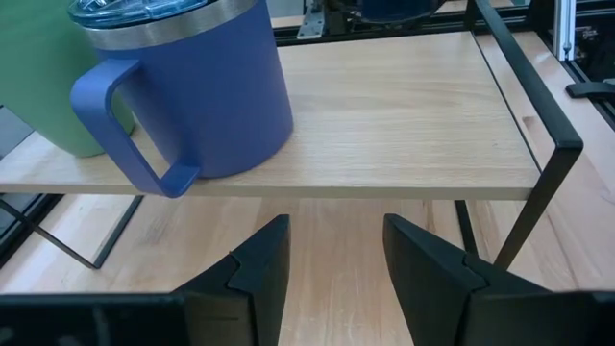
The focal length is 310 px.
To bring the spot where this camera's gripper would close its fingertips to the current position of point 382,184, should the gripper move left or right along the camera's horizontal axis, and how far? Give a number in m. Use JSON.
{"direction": "right", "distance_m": 0.033}

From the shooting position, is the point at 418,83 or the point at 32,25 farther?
the point at 418,83

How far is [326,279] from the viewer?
11.91 inches

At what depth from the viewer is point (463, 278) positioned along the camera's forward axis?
0.205 ft

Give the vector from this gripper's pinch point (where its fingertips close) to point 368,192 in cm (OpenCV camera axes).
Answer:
(2.5, -0.9, 7.9)

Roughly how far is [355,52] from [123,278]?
33.9 cm

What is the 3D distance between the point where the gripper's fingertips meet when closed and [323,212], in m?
0.248

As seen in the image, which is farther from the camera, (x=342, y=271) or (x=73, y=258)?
(x=73, y=258)

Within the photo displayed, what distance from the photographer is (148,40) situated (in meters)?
0.139

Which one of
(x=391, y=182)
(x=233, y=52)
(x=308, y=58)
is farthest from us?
(x=308, y=58)

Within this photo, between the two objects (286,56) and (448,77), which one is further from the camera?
(286,56)

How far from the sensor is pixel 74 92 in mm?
139

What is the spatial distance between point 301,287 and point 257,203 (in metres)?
0.124

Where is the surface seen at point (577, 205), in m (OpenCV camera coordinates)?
(0.274, 0.030, 0.315)

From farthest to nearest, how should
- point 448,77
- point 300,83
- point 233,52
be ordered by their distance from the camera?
point 300,83 > point 448,77 > point 233,52

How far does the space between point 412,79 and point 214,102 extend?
16.4 centimetres

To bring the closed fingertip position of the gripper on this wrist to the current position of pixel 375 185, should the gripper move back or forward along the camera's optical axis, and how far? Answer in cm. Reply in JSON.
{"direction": "forward", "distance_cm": 7.5}

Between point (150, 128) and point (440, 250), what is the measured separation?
0.565ft

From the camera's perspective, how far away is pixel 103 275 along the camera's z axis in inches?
13.44

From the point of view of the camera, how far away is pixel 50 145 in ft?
0.877

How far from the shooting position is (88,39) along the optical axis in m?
0.148

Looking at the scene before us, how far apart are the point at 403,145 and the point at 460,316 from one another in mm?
152

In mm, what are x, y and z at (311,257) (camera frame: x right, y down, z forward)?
(2, 84, 321)

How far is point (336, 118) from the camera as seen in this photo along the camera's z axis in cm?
23.2

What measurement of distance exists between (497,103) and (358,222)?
179 millimetres

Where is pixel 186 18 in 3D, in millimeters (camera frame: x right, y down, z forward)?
(-55, -70, 138)

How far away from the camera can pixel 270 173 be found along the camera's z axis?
20.5 cm
